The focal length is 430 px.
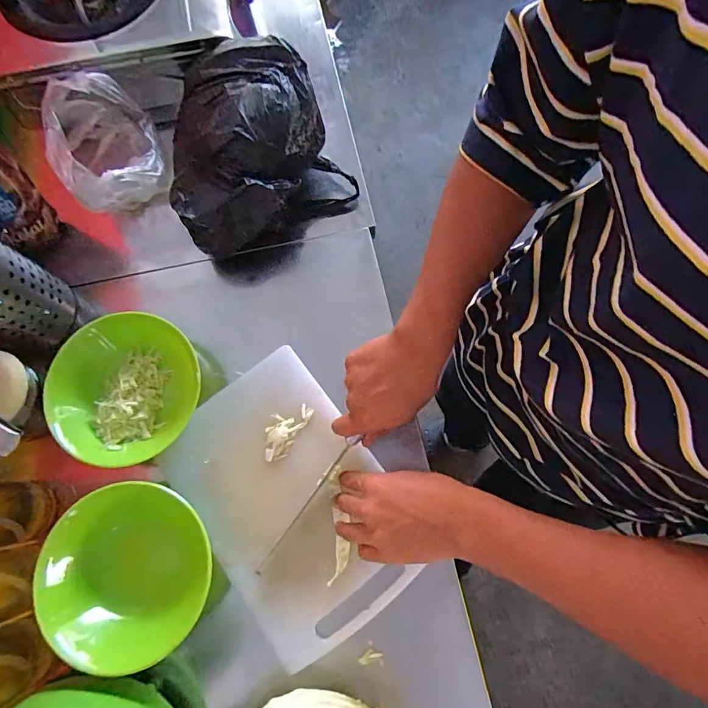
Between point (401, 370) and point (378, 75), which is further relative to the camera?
point (378, 75)

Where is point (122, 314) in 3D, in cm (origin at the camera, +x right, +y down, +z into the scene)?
(-27.2, -4.6, 50.6)

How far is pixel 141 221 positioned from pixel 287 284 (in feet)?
0.75

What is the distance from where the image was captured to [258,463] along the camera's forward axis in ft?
1.66

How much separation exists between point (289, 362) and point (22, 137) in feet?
1.59

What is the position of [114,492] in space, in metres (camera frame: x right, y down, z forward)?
(-0.256, 0.148, 0.459)

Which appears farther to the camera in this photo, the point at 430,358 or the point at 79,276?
the point at 79,276

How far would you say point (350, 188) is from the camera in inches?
23.91

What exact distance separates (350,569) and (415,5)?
193.2cm

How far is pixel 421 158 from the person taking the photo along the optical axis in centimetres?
150.8

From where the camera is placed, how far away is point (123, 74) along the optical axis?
1.818 ft

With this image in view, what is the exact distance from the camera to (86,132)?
56.6 cm

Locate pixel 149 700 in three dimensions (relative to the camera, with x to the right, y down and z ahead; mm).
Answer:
(-204, 346, 429)

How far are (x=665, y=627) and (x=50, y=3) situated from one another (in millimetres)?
865

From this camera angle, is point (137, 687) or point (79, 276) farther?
point (79, 276)

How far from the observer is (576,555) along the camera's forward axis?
0.991ft

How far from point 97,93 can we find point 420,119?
4.081ft

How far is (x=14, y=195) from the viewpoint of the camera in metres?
0.51

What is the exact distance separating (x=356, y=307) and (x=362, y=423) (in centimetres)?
24.2

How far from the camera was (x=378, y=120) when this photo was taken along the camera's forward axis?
1508 mm

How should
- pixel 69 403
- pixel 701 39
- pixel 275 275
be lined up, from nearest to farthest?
pixel 701 39
pixel 69 403
pixel 275 275

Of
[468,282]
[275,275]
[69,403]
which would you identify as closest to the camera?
[468,282]

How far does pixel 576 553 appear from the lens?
302 millimetres
